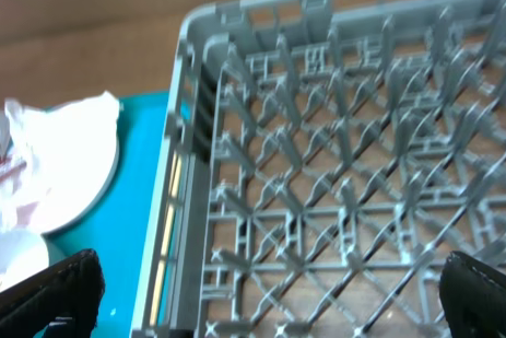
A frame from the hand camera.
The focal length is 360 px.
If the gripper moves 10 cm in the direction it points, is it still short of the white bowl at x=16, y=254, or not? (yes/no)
yes
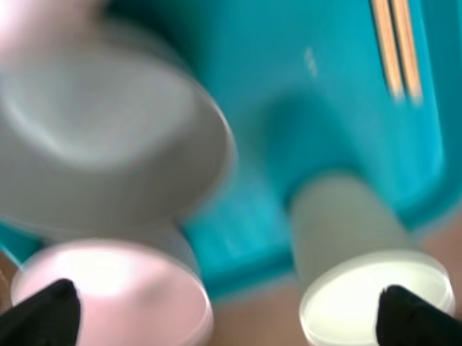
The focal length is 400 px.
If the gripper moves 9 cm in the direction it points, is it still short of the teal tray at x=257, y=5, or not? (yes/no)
yes
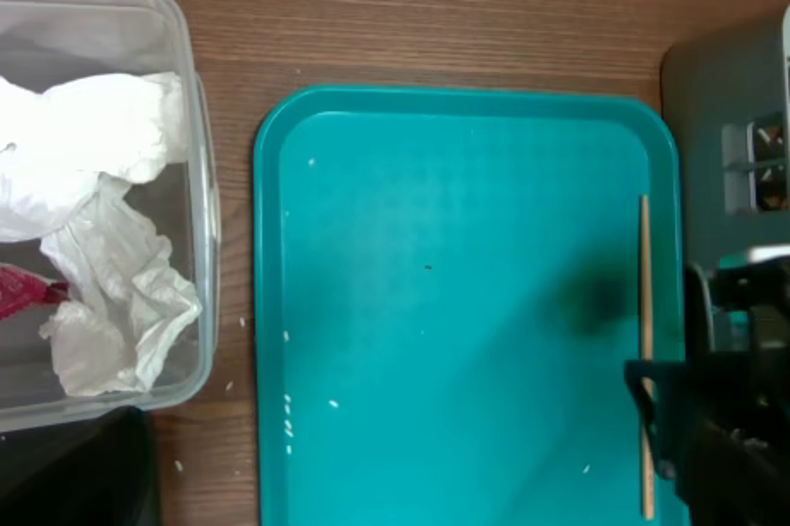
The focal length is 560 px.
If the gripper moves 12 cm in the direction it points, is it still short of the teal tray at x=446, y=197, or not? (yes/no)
yes
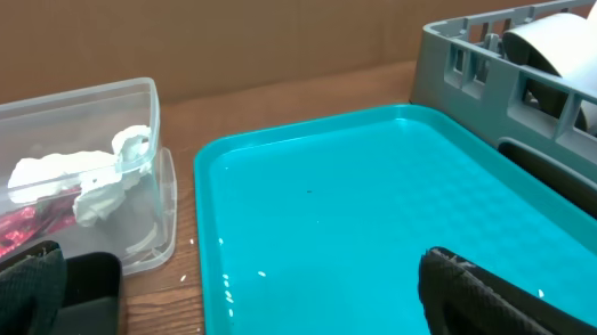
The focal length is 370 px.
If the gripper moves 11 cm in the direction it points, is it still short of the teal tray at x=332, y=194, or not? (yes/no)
yes
